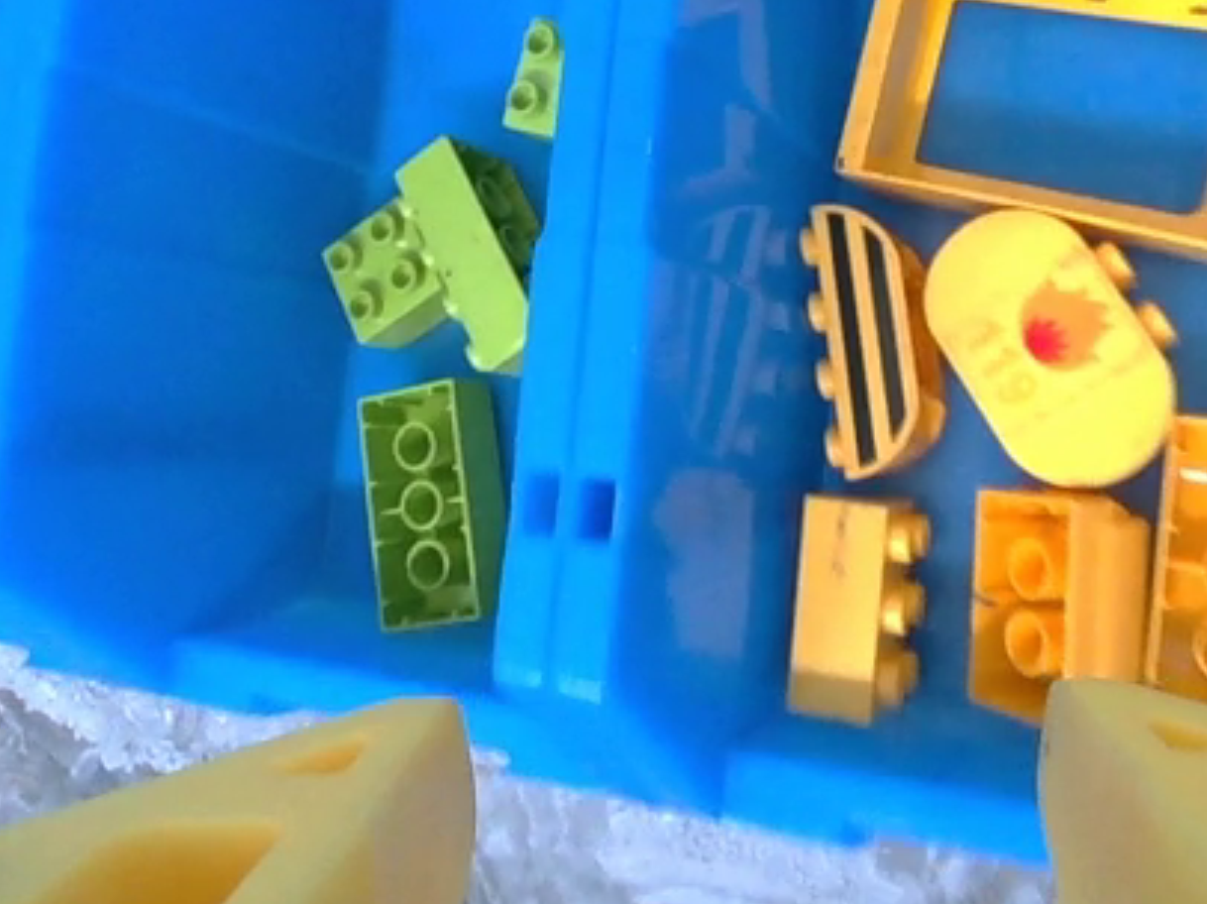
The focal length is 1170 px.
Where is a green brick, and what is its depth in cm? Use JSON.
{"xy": [429, 441], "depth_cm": 31.9}
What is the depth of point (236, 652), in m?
0.29
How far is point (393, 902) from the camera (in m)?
0.08
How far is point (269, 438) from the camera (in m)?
0.31
